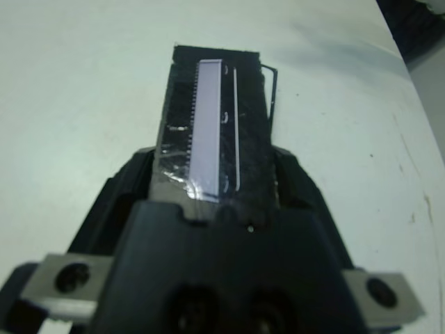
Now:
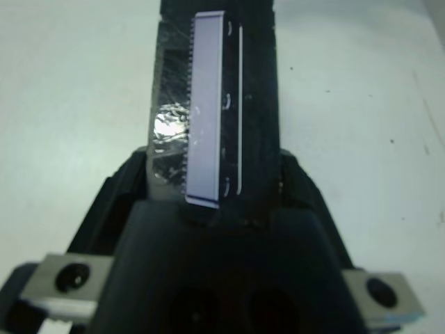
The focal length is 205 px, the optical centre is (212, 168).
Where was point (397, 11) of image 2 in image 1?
[387, 78]
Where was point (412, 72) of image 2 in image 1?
[394, 117]
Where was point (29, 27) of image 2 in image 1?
[131, 39]
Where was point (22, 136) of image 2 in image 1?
[116, 95]
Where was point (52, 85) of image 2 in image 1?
[141, 74]
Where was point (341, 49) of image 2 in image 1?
[338, 92]
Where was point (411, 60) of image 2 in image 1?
[394, 110]
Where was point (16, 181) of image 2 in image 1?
[106, 119]
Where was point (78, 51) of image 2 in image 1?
[161, 59]
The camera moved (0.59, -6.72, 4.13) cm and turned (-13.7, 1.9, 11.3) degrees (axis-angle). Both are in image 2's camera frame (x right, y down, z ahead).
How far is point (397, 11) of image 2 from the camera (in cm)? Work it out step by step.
Match in image 1: (387, 78)
Lens distortion: too large to triangulate
Depth by eye ≈ 19.6 cm
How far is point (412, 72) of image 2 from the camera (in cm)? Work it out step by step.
Match in image 1: (394, 117)
Lens distortion: too large to triangulate
Depth by eye ≈ 17.2 cm
